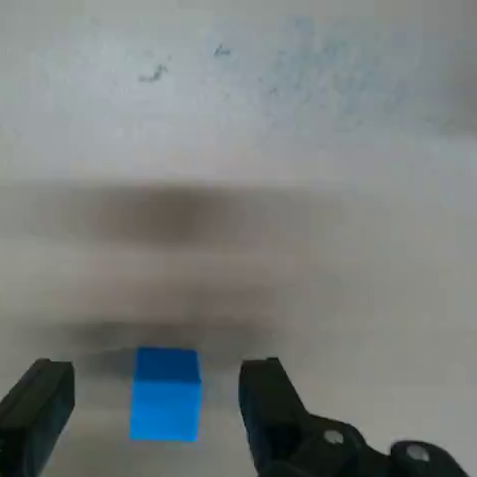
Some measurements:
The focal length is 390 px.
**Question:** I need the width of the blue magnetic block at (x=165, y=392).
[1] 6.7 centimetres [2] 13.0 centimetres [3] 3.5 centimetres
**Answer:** [3]

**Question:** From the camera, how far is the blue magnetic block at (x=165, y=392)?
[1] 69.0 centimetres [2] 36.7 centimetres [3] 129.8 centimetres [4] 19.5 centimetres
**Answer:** [4]

